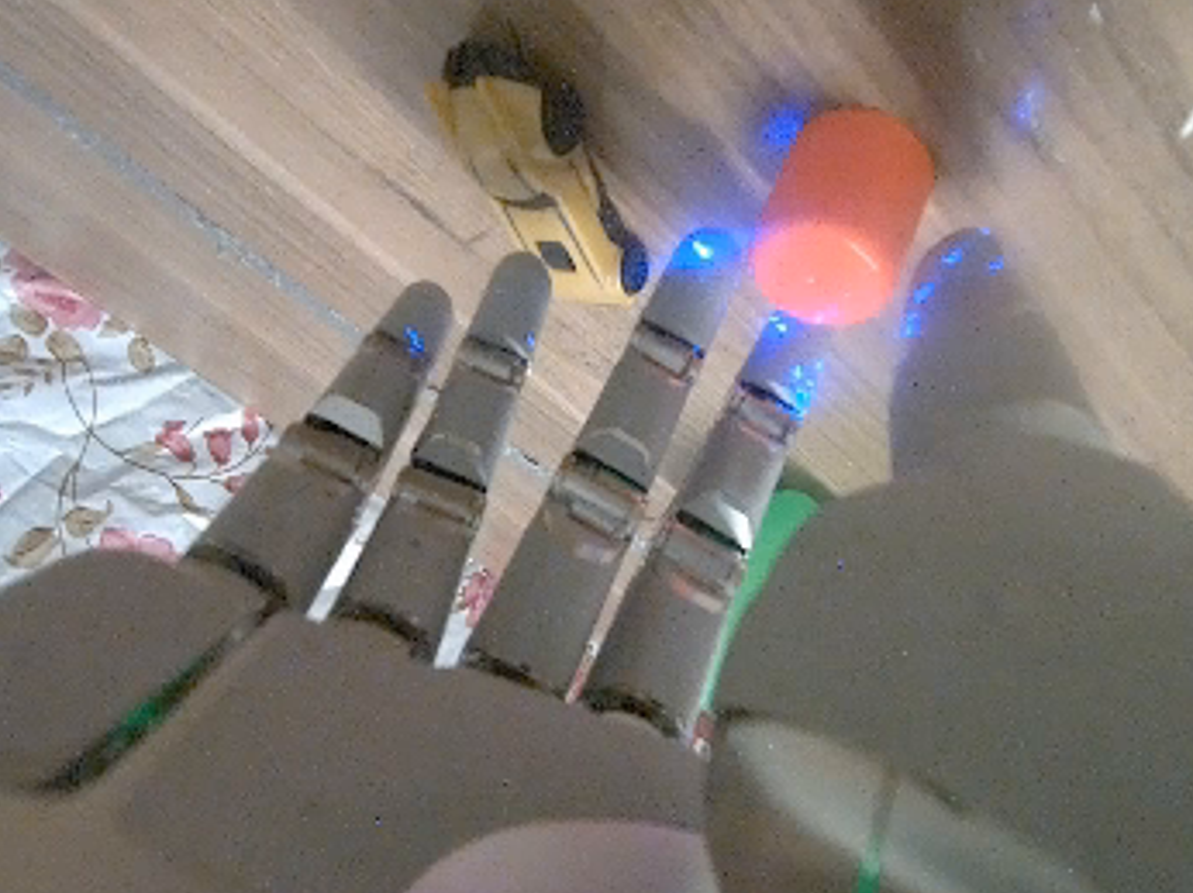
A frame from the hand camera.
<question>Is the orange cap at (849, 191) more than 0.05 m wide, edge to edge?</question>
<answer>No</answer>
